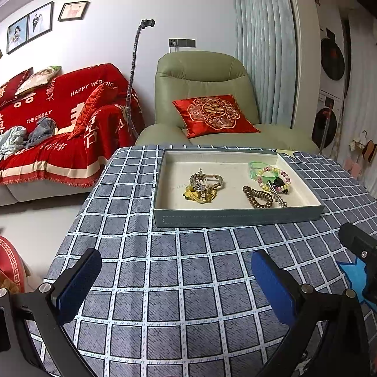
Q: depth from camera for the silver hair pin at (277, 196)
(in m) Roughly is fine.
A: 0.30
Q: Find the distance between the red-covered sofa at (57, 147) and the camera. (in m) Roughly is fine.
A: 0.84
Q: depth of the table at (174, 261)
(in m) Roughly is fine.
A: 0.21
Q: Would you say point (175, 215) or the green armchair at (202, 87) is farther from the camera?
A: green armchair at (202, 87)
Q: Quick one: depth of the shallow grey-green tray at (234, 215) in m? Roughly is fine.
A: 0.24
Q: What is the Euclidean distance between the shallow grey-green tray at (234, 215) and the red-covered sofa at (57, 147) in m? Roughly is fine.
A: 1.06
